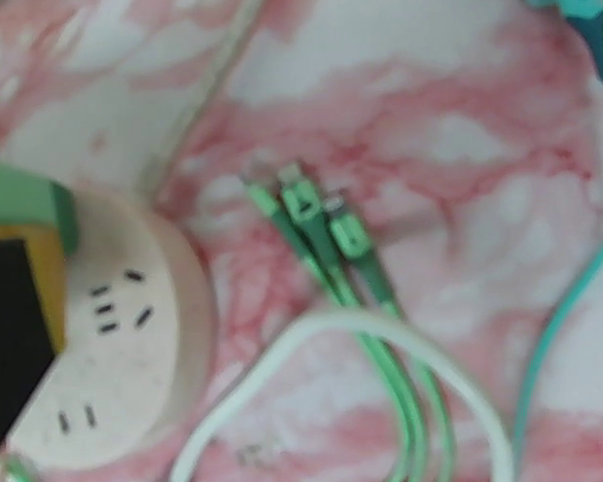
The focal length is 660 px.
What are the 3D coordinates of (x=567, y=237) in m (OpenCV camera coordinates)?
(0.084, -0.002, 0.195)

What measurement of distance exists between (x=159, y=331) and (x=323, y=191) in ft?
0.234

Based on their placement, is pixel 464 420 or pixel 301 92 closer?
pixel 464 420

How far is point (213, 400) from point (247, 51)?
0.128 meters

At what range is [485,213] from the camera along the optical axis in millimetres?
204

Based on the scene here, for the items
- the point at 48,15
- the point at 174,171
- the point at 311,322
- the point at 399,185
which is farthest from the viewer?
the point at 48,15

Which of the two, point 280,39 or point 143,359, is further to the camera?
point 280,39

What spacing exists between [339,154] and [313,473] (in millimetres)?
109

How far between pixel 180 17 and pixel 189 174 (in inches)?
2.61

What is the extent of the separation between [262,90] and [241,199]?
0.040 metres

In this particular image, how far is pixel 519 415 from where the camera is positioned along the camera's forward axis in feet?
0.624

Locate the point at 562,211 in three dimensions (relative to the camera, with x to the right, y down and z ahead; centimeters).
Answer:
(8.3, -1.0, 19.6)

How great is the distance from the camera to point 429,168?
0.692 feet

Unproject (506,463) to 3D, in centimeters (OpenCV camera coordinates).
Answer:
(6.0, 6.4, 17.6)

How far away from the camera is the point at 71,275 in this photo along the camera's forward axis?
0.213 m

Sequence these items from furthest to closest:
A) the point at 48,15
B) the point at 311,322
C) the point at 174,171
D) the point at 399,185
the point at 48,15 > the point at 174,171 > the point at 399,185 > the point at 311,322

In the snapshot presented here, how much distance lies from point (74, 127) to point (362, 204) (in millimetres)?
126

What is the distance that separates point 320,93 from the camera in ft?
0.739

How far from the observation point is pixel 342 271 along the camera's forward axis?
0.212 meters

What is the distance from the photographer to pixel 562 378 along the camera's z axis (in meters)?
0.190

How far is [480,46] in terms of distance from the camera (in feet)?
0.689

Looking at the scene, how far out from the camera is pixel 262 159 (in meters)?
0.229

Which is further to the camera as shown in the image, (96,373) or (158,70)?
(158,70)
